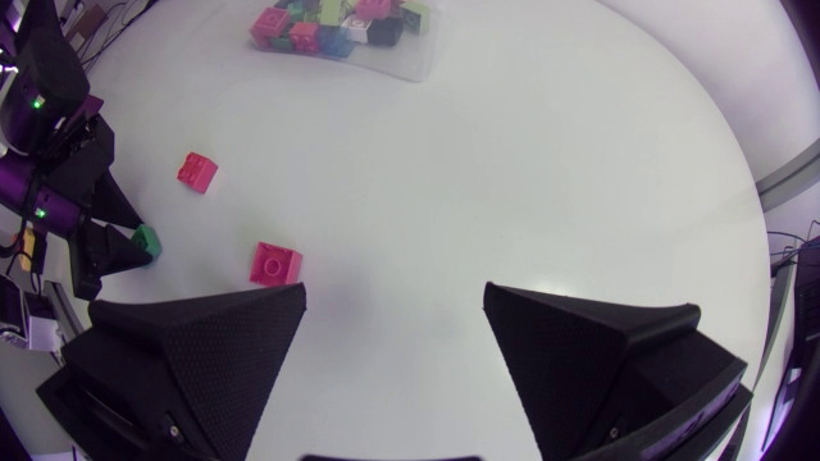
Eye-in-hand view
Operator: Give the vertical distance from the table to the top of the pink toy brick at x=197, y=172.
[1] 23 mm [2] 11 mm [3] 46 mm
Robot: [1] 23 mm
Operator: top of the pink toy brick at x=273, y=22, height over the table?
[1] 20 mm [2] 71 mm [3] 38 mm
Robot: [2] 71 mm
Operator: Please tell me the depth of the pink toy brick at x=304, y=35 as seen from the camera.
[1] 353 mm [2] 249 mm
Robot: [2] 249 mm
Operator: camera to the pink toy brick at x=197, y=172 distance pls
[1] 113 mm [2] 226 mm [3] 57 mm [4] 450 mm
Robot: [2] 226 mm
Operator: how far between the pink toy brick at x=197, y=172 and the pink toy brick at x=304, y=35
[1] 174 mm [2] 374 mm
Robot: [1] 174 mm
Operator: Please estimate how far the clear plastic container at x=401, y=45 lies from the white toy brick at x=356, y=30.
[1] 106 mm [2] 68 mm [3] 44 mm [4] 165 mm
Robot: [3] 44 mm
